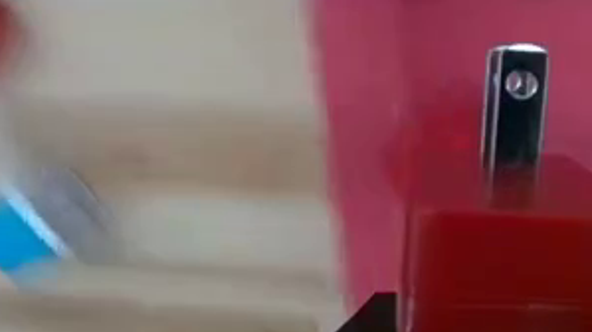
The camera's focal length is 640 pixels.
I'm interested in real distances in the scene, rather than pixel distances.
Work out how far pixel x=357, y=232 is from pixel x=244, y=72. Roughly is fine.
0.08 metres
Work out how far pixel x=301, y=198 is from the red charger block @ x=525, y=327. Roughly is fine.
0.22 metres
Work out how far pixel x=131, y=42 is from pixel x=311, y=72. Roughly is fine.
0.07 metres
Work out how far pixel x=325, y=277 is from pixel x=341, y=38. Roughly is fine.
0.11 metres
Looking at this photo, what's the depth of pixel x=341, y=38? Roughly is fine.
0.25 metres
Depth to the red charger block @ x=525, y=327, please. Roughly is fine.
0.07 metres
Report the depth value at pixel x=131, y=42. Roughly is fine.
0.28 metres
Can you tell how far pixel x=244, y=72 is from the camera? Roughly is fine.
0.27 metres
